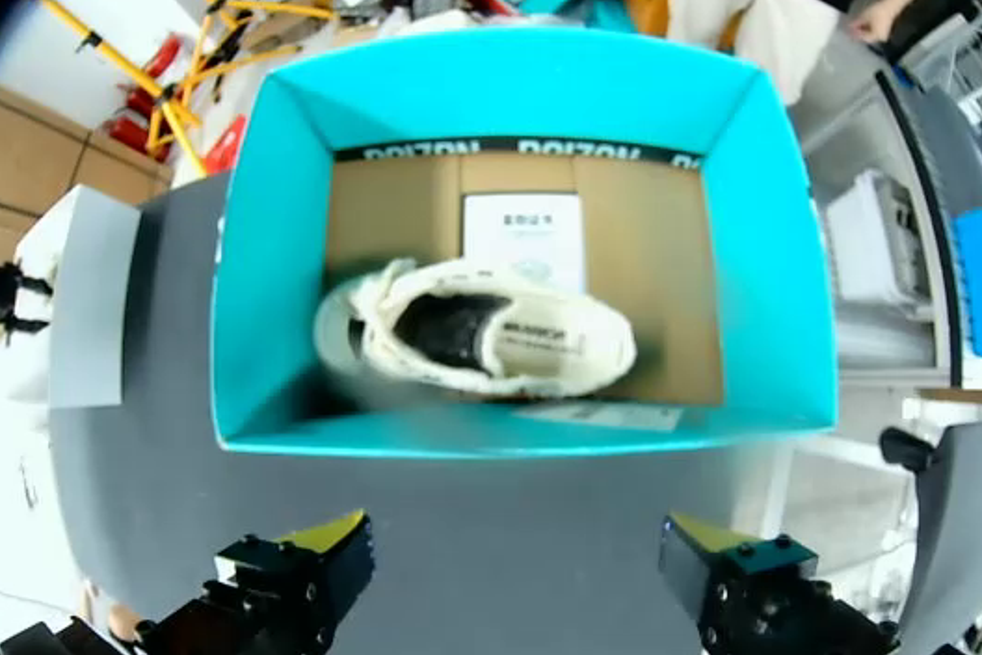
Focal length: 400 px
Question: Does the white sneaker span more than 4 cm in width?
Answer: Yes.

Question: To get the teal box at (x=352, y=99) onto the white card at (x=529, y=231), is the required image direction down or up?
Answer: Down.

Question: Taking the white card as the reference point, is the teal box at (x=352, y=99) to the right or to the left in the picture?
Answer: Left.

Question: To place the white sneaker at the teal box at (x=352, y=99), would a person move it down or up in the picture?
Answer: Up.

